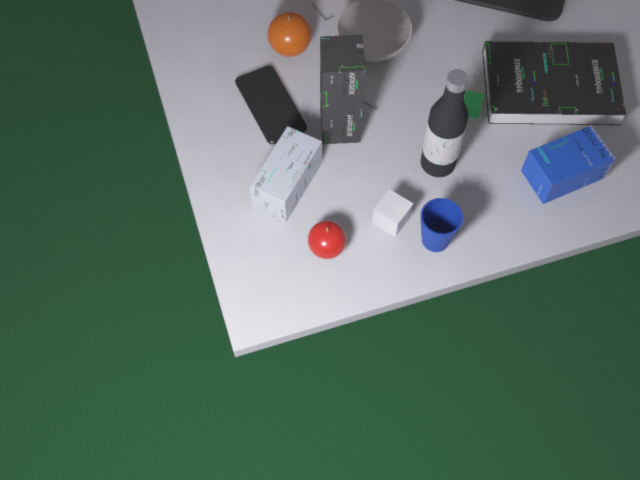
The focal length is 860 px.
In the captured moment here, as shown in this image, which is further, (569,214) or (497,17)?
(497,17)

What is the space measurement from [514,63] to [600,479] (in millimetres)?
1003

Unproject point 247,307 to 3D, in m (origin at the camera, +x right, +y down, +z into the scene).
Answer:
(-0.112, 0.104, 1.323)

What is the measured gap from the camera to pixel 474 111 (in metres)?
1.464

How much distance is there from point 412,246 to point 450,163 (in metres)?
0.151

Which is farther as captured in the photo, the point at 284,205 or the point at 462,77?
the point at 284,205

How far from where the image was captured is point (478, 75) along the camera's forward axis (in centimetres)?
152.1

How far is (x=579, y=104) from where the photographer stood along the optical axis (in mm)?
1456

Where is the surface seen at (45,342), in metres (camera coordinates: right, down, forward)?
(-0.669, 0.250, 2.086)

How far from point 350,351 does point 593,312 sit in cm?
61.2

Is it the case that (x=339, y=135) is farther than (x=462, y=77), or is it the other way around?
(x=339, y=135)

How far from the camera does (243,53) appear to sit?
154.4 cm

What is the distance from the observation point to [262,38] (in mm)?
1559

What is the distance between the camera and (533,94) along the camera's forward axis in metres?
1.466

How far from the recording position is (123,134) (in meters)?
2.357

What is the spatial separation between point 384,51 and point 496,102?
228mm

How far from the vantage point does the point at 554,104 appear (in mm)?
1456
